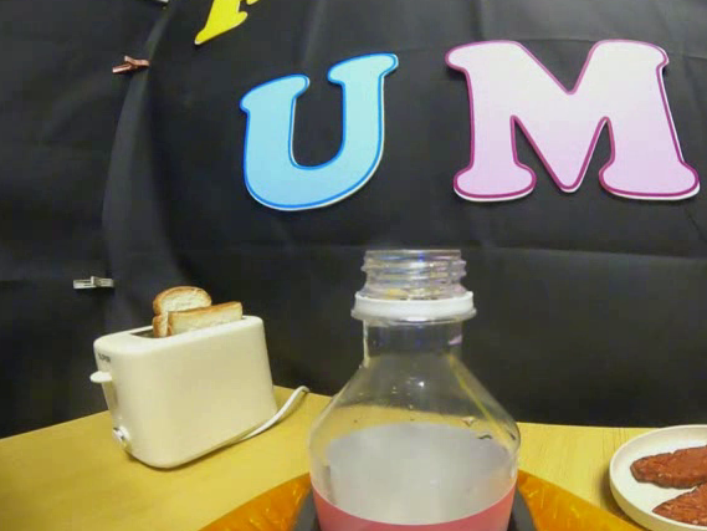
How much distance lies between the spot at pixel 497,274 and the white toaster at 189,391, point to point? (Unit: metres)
approx 0.418 metres
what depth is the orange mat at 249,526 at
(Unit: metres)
I'd say 0.092 metres.
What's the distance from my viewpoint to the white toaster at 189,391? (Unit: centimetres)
40.4 centimetres, roughly.
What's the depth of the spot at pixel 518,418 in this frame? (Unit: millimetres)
It's roughly 495 millimetres from the lens.
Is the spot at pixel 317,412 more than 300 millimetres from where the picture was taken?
Yes
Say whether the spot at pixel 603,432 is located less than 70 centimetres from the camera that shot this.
Yes
